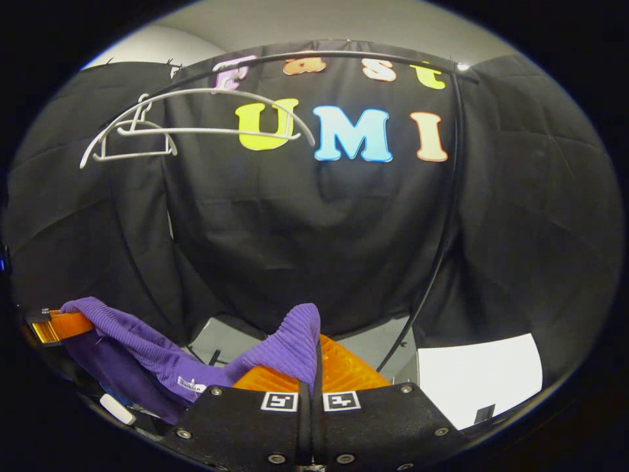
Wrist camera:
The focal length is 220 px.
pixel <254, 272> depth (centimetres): 95.7
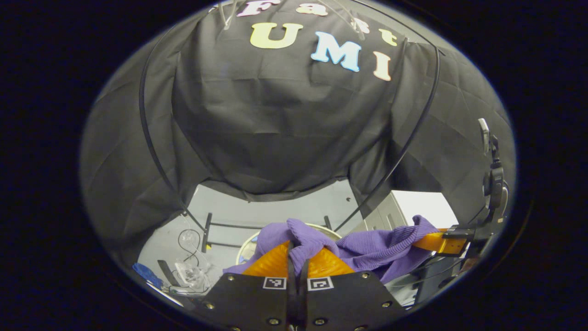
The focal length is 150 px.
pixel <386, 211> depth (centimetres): 57.6
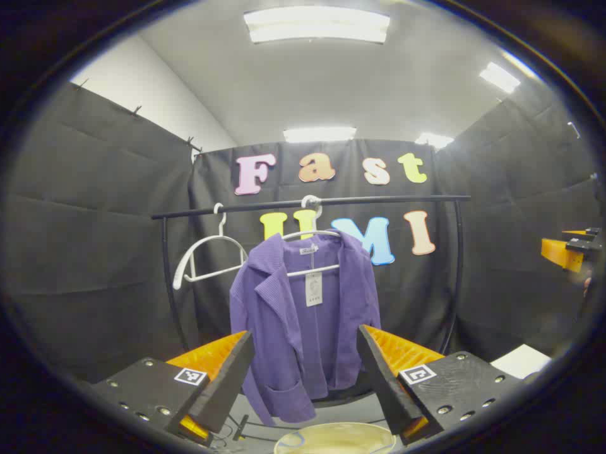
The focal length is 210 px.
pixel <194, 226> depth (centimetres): 122.1
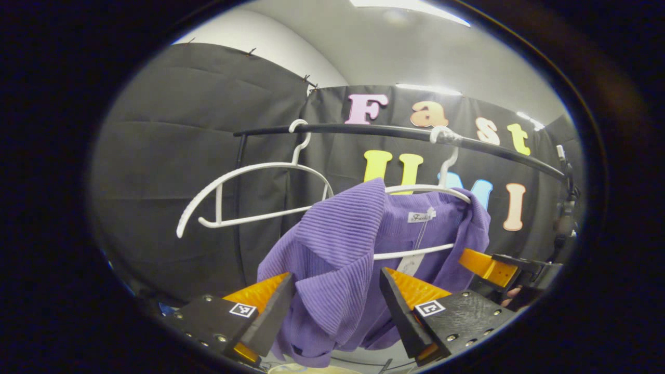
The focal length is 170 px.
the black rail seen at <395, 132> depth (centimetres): 23.1
